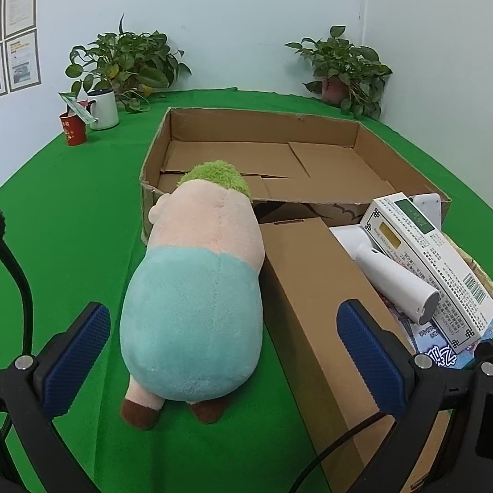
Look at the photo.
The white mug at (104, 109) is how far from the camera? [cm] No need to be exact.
70 cm.
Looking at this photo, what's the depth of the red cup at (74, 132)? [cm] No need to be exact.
63 cm.
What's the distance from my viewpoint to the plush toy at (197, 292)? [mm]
152 mm.
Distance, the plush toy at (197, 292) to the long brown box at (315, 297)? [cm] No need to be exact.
10 cm.
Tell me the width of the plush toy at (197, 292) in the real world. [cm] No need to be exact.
9 cm.
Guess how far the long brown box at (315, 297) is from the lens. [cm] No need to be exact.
20 cm.
